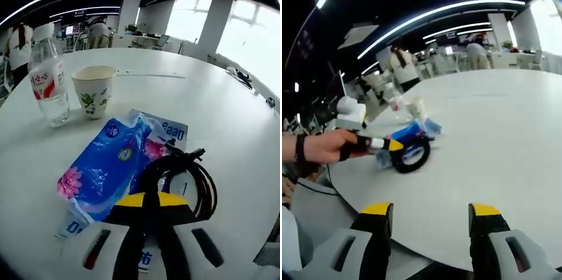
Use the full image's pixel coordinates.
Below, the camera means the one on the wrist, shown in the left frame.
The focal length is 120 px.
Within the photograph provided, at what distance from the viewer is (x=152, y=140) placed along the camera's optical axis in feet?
0.550

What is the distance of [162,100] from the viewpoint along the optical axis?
11.02 inches

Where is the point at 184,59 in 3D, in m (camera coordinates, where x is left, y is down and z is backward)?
(-0.310, -0.598, -0.722)

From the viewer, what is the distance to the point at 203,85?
1.353 feet

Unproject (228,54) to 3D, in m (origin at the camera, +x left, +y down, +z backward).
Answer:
(-1.774, -1.781, -1.559)

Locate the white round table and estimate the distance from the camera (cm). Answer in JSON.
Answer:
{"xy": [235, 134], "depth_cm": 24.5}

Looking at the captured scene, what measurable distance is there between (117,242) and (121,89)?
0.992 ft

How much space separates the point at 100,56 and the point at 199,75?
510 millimetres

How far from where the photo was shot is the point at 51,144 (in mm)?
165

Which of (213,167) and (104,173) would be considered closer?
(104,173)

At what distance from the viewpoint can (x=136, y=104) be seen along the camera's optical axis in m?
0.253

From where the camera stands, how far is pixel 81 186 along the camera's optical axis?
0.111m

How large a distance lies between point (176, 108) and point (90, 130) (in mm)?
188

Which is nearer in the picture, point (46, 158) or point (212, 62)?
point (46, 158)

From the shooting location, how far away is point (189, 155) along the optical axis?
0.509 ft

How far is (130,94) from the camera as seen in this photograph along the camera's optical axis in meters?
0.277

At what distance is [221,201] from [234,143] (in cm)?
15.5

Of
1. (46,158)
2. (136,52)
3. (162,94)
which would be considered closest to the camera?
(46,158)
